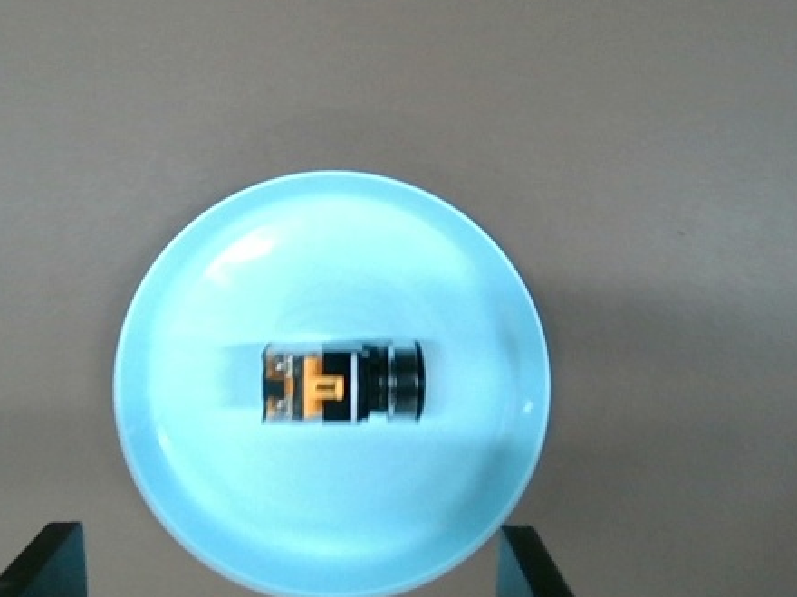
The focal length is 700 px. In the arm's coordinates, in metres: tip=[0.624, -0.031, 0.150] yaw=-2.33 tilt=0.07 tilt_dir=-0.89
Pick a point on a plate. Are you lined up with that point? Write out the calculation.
Plate: at (330, 536)
Going straight down, the gripper lands at: (310, 432)
Error right in the picture ~ 0.009 m
Error up in the picture ~ -0.048 m
Picture right, in the arm's axes = (cos(yaw), sin(yaw)) = (cos(-2.33), sin(-2.33)) = (-0.688, -0.725)
Picture up, in the arm's axes = (-sin(yaw), cos(yaw)) = (0.725, -0.688)
Move = error right * picture right + error up * picture up = 0.009 * (-0.688, -0.725) + (-0.048) * (0.725, -0.688) = (-0.041, 0.026) m
New position = tip + move = (0.624, -0.031) + (-0.041, 0.026) = (0.583, -0.005) m
Length of the move = sqrt((-0.041)**2 + 0.026**2) = 0.049 m
Lined up (within 0.02 m)? 0.049 >= 0.02, so no
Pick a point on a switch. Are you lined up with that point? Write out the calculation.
Switch: at (341, 380)
Going straight down, the gripper lands at: (310, 432)
Error right in the picture ~ 0.013 m
Error up in the picture ~ 0.027 m
Picture right, in the arm's axes = (cos(yaw), sin(yaw)) = (cos(-2.33), sin(-2.33)) = (-0.688, -0.725)
Picture up, in the arm's axes = (-sin(yaw), cos(yaw)) = (0.725, -0.688)
Move = error right * picture right + error up * picture up = 0.013 * (-0.688, -0.725) + 0.027 * (0.725, -0.688) = (0.011, -0.028) m
New position = tip + move = (0.624, -0.031) + (0.011, -0.028) = (0.635, -0.059) m
Length of the move = sqrt(0.011**2 + (-0.028)**2) = 0.030 m
Lined up (within 0.02 m)? 0.030 >= 0.02, so no
